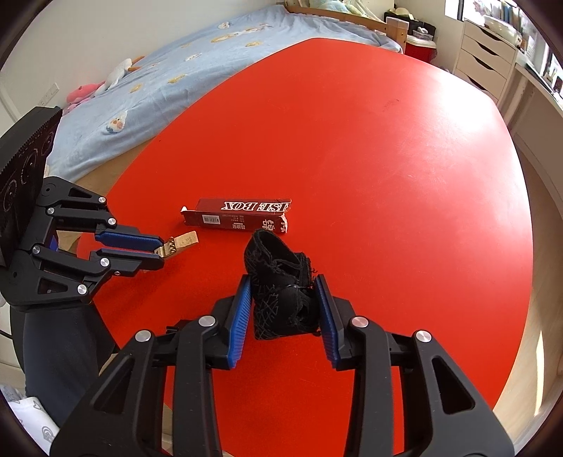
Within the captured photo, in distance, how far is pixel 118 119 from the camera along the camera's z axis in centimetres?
44.2

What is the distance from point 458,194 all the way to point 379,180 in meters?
0.09

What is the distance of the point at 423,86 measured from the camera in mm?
263

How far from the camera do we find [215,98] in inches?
11.58

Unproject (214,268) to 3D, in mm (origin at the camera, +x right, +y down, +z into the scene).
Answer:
(-54, 32, 166)

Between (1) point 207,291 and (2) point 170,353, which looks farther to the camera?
(1) point 207,291

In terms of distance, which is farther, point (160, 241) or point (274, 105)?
point (274, 105)

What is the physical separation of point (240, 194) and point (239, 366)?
0.477 feet

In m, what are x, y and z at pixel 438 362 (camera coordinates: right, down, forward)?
(0.055, 0.047, 0.050)

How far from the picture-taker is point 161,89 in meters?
0.46

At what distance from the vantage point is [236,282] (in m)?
0.16

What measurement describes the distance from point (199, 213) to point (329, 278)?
0.385 feet

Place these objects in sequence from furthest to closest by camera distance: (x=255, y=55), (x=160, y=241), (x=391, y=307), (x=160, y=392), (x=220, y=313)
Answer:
(x=255, y=55), (x=160, y=241), (x=391, y=307), (x=220, y=313), (x=160, y=392)

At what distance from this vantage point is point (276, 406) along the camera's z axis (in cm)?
11.2

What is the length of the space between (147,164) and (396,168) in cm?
30.0

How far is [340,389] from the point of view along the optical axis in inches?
4.45

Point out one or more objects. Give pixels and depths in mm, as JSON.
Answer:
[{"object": "clip", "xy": [185, 241], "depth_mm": 158}, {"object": "bed", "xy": [158, 88], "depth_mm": 473}]

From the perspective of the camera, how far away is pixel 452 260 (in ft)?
0.46
